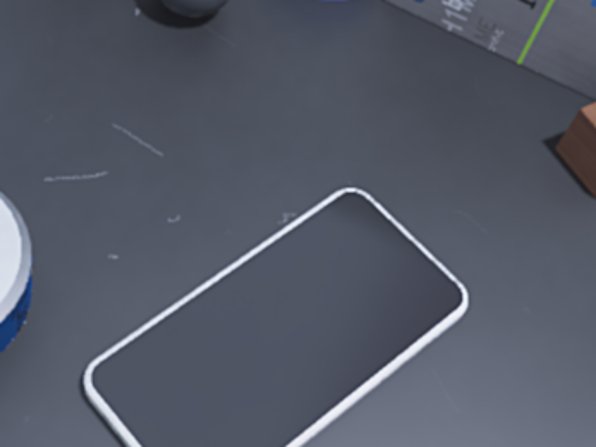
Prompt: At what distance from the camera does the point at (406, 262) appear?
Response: 19.6 inches.

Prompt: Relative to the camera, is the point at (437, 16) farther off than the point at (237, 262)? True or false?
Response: True.

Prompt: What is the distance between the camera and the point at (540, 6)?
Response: 21.7 inches.

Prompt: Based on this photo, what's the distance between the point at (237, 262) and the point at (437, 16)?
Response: 7.3 inches.

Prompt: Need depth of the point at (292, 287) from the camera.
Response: 18.9 inches.

